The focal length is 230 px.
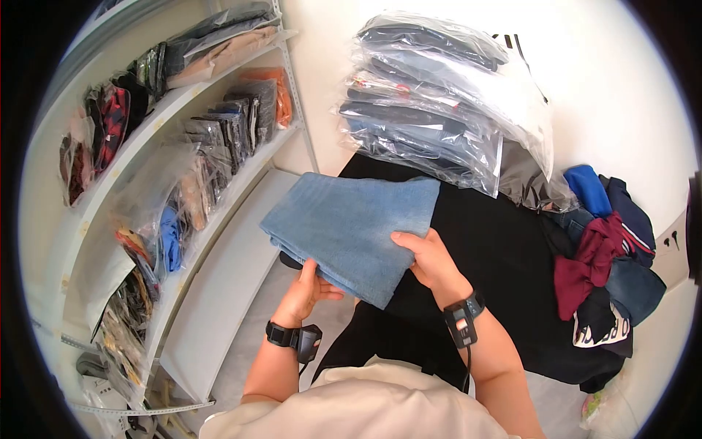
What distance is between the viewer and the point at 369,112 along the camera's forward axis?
0.45 metres

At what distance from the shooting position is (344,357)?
50.8cm

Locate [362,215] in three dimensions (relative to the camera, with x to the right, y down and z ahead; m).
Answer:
(0.000, -0.023, 0.397)

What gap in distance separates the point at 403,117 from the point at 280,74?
630 millimetres

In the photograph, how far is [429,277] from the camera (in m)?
0.32

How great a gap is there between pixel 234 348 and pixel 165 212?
31.16 inches

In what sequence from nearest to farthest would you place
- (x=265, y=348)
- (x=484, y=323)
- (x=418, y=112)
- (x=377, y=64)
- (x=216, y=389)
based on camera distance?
1. (x=484, y=323)
2. (x=265, y=348)
3. (x=377, y=64)
4. (x=418, y=112)
5. (x=216, y=389)

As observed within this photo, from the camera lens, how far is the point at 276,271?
1.11 meters

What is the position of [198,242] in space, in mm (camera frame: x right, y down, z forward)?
(-551, 47, 606)

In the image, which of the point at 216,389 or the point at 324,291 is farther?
the point at 216,389

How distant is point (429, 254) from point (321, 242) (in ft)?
0.56

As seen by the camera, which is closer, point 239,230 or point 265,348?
point 265,348

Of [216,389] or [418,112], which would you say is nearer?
[418,112]

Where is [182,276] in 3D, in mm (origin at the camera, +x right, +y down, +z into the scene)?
(-576, 154, 535)

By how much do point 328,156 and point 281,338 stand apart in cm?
101.6

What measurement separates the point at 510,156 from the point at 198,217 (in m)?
0.99

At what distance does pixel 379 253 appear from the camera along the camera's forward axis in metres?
0.35

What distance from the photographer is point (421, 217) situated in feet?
1.14

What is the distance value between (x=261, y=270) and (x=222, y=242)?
0.896 feet

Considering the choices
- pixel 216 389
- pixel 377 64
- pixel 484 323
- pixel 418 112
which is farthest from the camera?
pixel 216 389

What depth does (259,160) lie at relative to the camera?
78.8 cm

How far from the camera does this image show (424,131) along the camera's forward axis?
43.5 cm

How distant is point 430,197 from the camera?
13.54 inches
